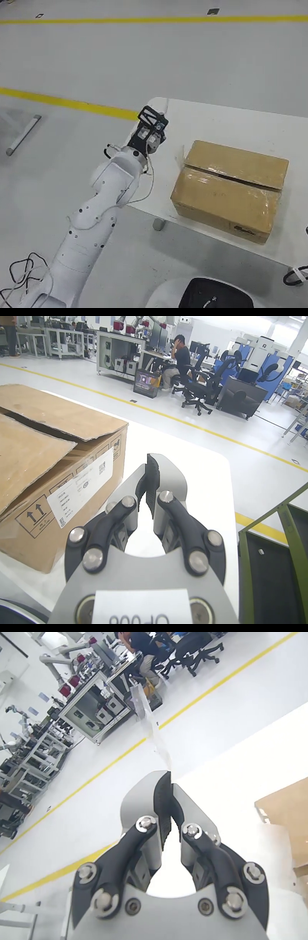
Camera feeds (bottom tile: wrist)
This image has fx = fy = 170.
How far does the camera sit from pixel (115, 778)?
2427 millimetres.
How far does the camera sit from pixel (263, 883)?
64 millimetres.
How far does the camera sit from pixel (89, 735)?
3617 millimetres.
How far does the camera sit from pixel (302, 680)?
1239 millimetres.
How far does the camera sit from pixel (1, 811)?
4198 millimetres.
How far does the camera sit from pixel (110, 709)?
3244 millimetres.
